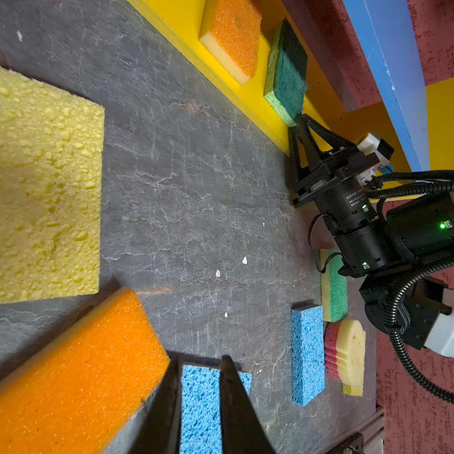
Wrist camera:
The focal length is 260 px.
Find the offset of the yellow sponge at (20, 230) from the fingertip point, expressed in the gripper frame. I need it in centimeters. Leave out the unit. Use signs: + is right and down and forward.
[-10, -2, +6]
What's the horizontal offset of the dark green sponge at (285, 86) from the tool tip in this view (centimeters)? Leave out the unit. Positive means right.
+12
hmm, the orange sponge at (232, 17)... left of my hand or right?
right
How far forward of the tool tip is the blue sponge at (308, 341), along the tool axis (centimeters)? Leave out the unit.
20
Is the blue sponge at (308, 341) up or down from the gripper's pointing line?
down
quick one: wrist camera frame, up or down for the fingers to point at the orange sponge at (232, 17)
up
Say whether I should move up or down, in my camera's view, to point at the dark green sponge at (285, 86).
up
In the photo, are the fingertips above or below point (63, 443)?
above
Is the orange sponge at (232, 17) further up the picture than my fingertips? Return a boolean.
true
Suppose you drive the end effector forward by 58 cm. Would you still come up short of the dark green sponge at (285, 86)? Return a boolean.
false
